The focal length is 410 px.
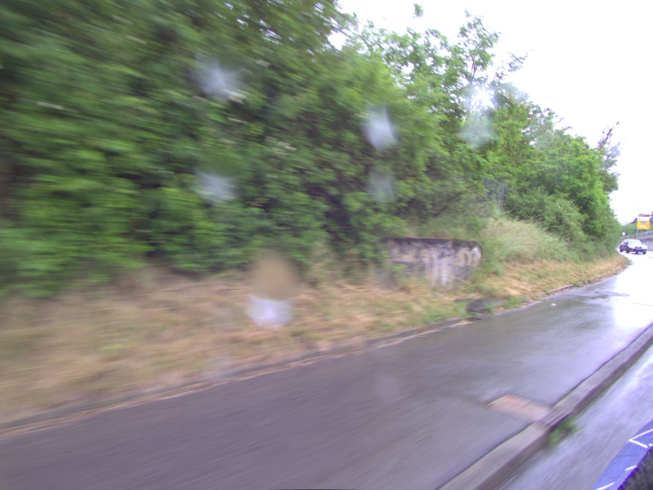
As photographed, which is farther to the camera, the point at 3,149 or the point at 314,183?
the point at 314,183

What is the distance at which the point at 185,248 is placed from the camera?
4685 mm

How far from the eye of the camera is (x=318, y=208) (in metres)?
6.06

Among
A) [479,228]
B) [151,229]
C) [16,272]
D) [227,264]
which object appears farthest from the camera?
[479,228]

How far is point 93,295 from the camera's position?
155 inches

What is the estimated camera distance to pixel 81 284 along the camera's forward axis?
155 inches

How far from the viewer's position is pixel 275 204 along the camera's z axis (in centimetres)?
581

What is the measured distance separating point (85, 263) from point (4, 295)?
0.72 m

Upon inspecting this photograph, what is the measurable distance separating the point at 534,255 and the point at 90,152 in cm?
1240

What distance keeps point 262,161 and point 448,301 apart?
4421 millimetres

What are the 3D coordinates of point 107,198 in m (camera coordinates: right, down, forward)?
(-2.19, -0.44, 3.99)

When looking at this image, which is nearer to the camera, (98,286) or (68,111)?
(68,111)

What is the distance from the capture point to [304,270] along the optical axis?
231 inches

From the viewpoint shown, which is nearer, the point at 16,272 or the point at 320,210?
the point at 16,272

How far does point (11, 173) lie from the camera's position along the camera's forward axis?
12.9 feet

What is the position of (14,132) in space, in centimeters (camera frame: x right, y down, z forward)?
(-263, -91, 334)

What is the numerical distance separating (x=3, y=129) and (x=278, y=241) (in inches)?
125

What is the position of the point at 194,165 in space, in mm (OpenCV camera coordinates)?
(-1635, -934, 4943)

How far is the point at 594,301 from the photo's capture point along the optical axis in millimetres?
9094

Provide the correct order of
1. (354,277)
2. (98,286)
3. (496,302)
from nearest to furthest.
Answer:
(98,286)
(354,277)
(496,302)

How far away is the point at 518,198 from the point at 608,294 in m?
8.09

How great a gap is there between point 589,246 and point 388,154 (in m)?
12.9

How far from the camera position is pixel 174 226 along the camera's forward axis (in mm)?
4435
